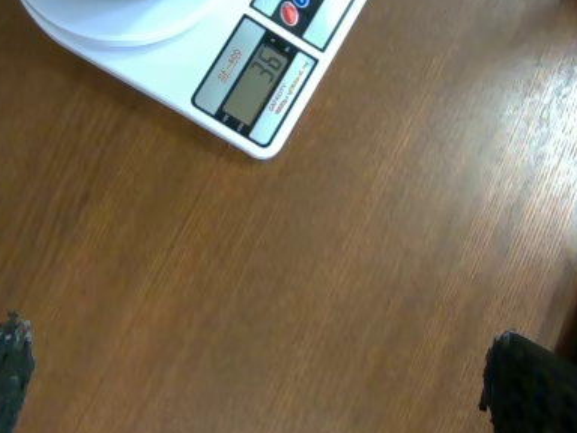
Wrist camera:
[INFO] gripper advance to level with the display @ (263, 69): 9.3 in.
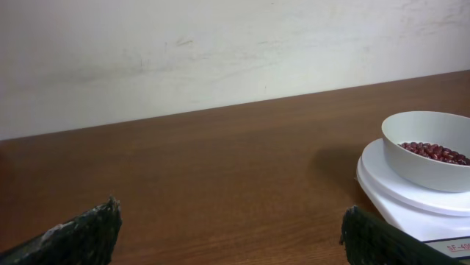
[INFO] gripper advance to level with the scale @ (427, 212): 4.7 in.
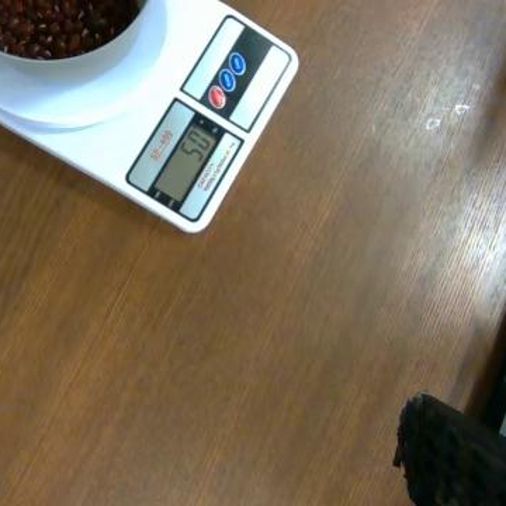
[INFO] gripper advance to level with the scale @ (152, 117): 9.6 in.
